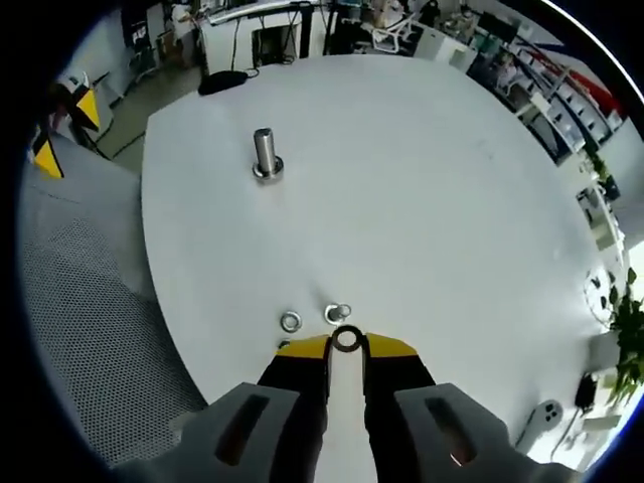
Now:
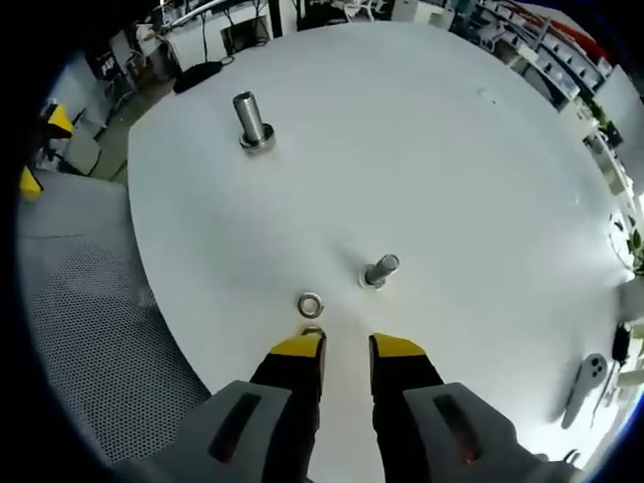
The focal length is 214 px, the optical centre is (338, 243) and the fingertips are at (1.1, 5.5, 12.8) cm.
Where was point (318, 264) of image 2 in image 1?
[301, 291]
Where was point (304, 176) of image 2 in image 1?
[303, 213]
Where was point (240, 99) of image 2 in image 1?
[260, 133]
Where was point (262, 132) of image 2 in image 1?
[273, 165]
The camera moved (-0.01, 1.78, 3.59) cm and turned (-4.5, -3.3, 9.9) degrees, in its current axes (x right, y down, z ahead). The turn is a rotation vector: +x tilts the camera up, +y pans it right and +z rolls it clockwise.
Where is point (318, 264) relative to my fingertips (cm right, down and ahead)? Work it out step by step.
Same point in image 1: (301, 291)
Lens distortion: too large to triangulate
Depth ~ 16.5 cm
Right of the camera = (x - centre x) * depth / focal length = (318 - 338) * 16.5 / 214 = -1.5 cm
Down from the camera = (y - centre y) * depth / focal length = (264 - 243) * 16.5 / 214 = 1.6 cm
Offset = (right, down, depth) - fingertips = (-1.5, 1.6, 16.5) - (1.1, 5.5, 12.8) = (-2.6, -3.9, 3.7) cm
Is that point where the fingertips would close? no
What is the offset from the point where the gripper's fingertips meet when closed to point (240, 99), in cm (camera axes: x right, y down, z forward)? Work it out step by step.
Same point in image 1: (260, 133)
Lens distortion: too large to triangulate
Depth ~ 13.6 cm
Right of the camera ~ -8.3 cm
Down from the camera ~ -12.2 cm
Offset = (right, down, depth) - fingertips = (-8.3, -12.2, 13.6) - (1.1, 5.5, 12.8) = (-9.4, -17.7, 0.8) cm
Is that point where the fingertips would close? no
